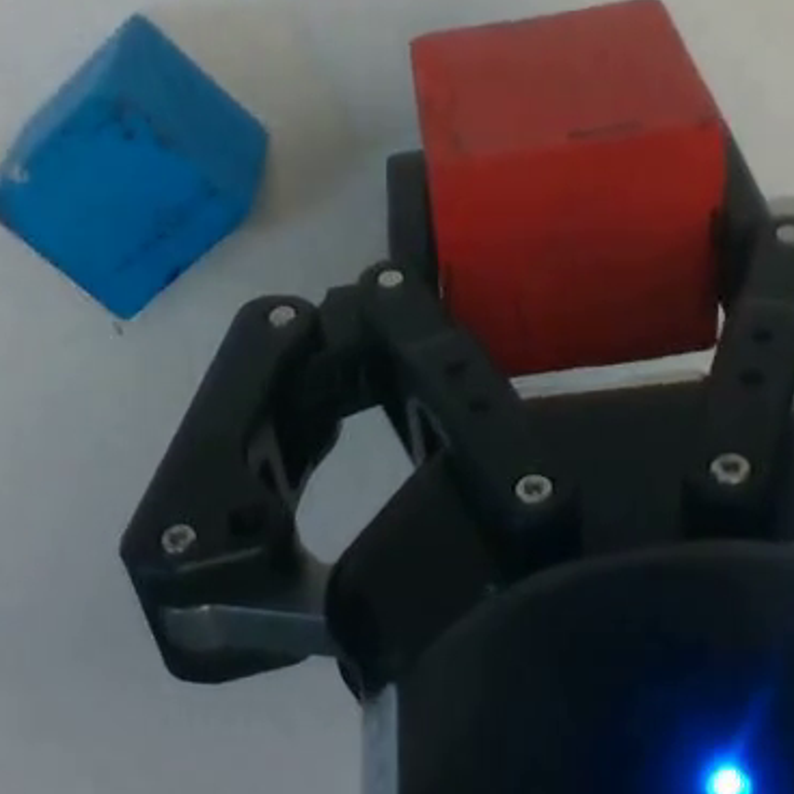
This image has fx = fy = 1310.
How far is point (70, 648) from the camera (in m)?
0.504
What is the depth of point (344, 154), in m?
0.382
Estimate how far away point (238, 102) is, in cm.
37.3
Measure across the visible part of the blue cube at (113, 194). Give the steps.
Actual span ≈ 6.8 cm
Edge pixels: (51, 262), (215, 84)
Span in the image = √((215 − 51)² + (262 − 84)²) = 242 px
